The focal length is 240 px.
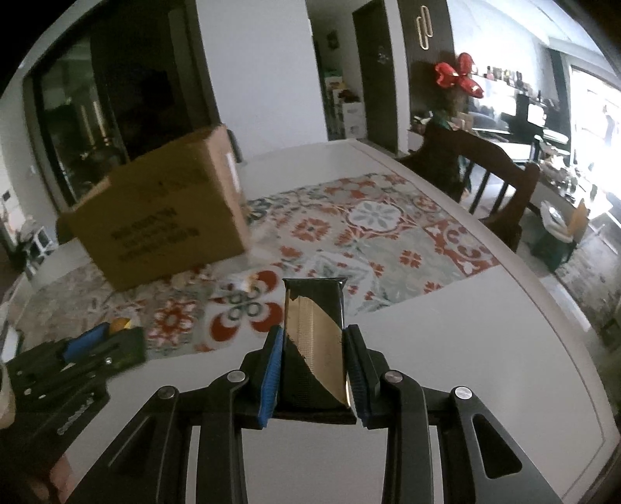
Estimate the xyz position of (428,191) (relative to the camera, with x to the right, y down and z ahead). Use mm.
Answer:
(190, -125, 352)

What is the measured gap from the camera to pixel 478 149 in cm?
39.7

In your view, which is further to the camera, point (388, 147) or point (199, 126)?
point (388, 147)

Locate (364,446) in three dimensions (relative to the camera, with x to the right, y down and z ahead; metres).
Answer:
(0.034, 0.122, 0.126)

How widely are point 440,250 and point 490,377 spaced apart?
157 millimetres

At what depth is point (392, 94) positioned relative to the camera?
6.918ft

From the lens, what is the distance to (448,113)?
6.121ft

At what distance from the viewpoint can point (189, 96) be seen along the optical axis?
106.1cm

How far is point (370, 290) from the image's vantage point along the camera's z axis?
0.741 ft

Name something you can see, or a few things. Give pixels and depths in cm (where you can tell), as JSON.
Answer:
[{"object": "dark wooden chair", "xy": [484, 170]}, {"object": "patterned tile mat", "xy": [384, 232], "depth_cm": 28.9}, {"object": "white round table", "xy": [484, 349], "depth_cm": 15.8}]

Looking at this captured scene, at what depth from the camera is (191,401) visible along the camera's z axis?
0.203 feet

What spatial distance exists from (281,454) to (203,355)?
115mm

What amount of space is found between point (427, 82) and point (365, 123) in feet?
4.657

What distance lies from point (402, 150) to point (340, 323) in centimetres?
284.9

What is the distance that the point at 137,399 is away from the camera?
0.520 ft

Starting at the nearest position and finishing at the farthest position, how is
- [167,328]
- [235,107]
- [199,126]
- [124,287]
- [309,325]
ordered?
[309,325] → [167,328] → [124,287] → [235,107] → [199,126]

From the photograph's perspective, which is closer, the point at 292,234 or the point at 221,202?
the point at 221,202

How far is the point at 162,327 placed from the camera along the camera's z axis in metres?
0.223
